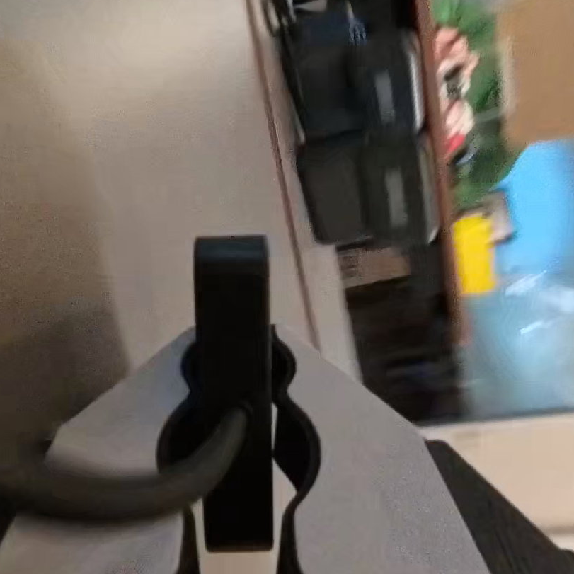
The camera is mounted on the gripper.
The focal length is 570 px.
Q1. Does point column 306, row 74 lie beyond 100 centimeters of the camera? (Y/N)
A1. N.

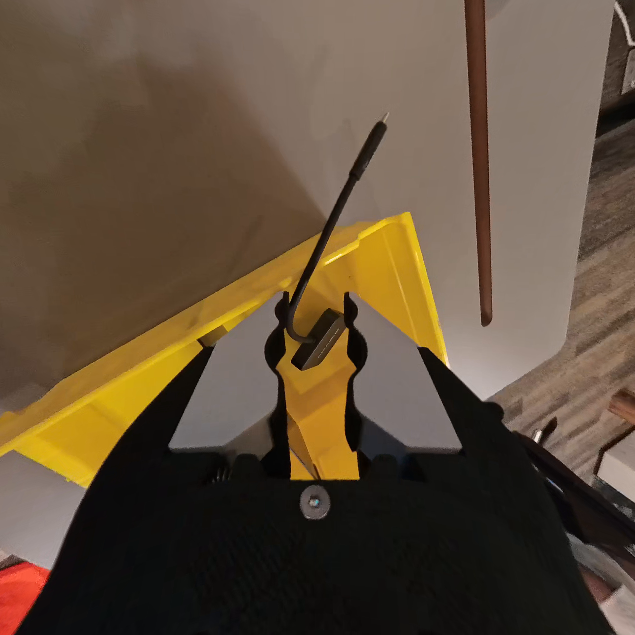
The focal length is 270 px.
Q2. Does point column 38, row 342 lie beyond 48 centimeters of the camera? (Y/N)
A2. N.

